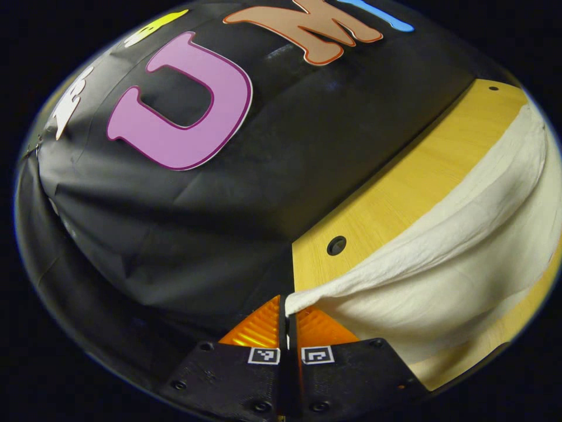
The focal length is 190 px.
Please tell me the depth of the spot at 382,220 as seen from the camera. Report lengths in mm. It's 353mm away.
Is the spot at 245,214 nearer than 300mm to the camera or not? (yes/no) No
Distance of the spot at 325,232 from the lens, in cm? Somewhere near 49.0cm.
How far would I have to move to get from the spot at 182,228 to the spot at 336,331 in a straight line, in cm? I'd say 43.0cm.
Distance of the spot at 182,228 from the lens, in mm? I'd say 412mm.
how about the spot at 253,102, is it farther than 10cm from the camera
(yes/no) Yes
